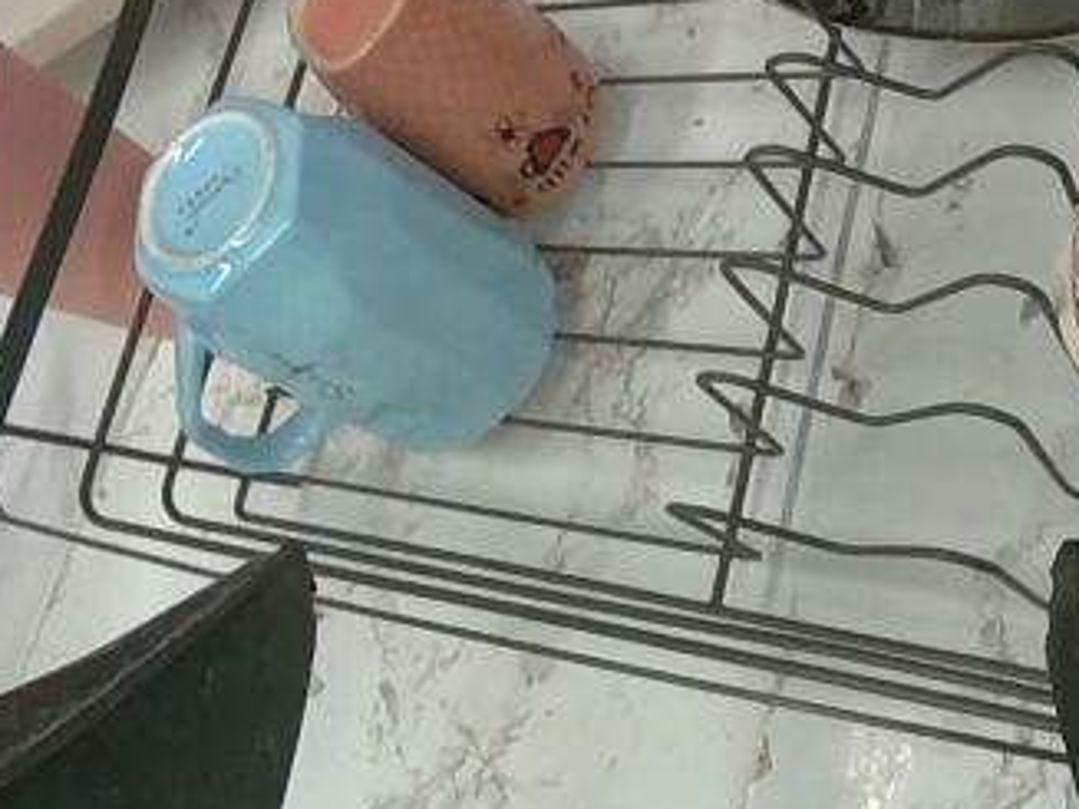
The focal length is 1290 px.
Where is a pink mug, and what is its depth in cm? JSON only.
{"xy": [424, 47], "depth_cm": 36.8}
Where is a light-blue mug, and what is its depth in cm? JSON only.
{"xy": [315, 262], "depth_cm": 33.3}
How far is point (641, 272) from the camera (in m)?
0.44
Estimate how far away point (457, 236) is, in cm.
37.1
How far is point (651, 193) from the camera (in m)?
0.44
